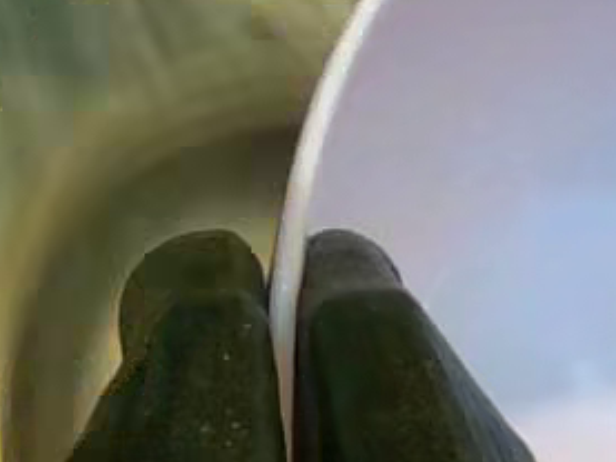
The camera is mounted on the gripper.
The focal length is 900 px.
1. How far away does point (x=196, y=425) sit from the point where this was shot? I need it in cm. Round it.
6 centimetres
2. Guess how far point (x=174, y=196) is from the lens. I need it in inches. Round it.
7 inches
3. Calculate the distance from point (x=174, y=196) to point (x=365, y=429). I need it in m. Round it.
0.12 metres
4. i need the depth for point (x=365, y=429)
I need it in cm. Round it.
6 centimetres
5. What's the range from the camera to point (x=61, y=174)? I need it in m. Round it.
0.18 metres
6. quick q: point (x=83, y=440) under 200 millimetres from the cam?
yep
